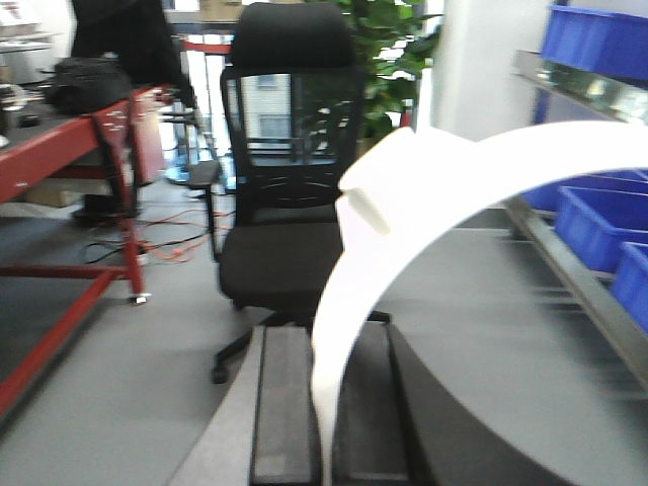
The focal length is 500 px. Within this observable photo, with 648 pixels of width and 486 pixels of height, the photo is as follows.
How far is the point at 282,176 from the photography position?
5.698ft

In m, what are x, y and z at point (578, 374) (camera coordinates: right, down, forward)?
(0.811, 0.472, 1.624)

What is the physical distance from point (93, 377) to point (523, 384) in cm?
137.0

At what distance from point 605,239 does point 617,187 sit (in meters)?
0.42

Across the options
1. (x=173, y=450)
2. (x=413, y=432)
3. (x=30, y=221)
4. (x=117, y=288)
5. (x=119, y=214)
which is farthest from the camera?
(x=30, y=221)

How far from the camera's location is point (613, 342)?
4.335 ft

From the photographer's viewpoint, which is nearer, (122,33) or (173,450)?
(173,450)

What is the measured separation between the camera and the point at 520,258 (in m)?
2.26

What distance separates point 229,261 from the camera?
1483 mm

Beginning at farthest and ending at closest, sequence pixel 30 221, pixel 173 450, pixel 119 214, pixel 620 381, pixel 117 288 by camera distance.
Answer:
pixel 30 221
pixel 117 288
pixel 119 214
pixel 620 381
pixel 173 450

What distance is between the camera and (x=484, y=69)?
214.9 cm

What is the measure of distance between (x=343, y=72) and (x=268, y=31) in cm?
26.9

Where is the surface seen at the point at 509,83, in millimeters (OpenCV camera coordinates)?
(785, -613, 2152)

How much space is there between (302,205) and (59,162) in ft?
2.51

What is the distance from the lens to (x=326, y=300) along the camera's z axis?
0.10m

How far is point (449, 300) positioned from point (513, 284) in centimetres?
30.9

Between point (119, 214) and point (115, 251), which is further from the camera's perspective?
point (115, 251)

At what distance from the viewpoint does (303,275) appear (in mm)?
1410

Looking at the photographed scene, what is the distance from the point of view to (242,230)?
167.2 centimetres

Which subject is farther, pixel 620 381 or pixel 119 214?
pixel 119 214

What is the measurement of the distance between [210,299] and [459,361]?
976 millimetres

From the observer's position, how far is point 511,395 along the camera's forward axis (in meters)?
1.54

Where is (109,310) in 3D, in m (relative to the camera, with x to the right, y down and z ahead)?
(-0.831, 0.321, 1.944)
